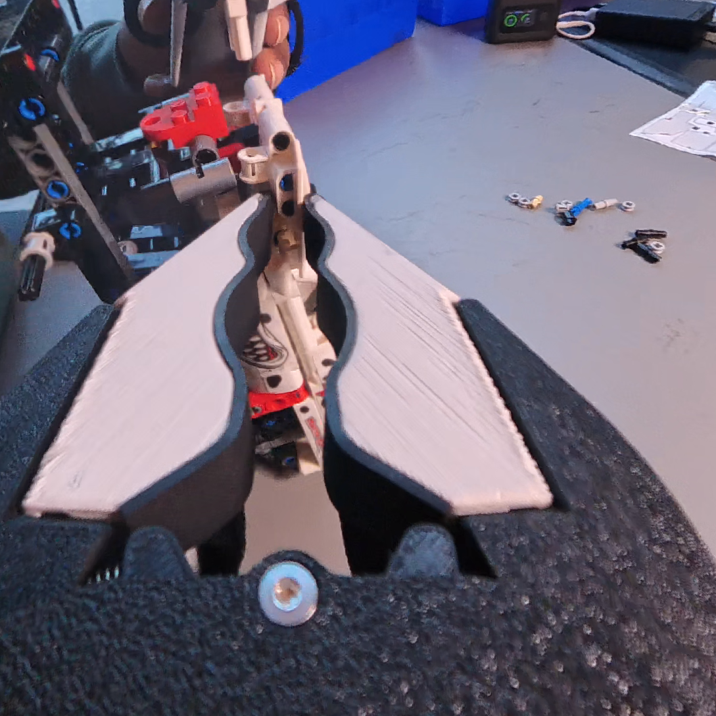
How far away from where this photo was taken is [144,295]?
0.093m

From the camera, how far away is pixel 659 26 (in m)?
0.548

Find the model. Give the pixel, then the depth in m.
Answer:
(281, 333), 0.158 m

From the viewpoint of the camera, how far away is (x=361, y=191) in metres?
0.396

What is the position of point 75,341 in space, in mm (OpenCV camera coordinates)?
(-47, -4, 83)

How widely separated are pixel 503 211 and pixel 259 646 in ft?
1.187

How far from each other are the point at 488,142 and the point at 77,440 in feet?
1.449

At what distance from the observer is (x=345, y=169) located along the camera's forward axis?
1.372 ft

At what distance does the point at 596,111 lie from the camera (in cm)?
46.5

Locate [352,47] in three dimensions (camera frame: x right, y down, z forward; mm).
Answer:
(-6, -355, 543)

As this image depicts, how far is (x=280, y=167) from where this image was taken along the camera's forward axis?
12.8 cm

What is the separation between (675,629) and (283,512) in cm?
19.0

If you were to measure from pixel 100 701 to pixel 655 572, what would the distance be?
5.7cm

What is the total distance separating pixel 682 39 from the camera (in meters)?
0.548

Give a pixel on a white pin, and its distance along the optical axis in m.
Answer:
[235,12], 0.126 m

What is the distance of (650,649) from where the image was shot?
6.2 centimetres
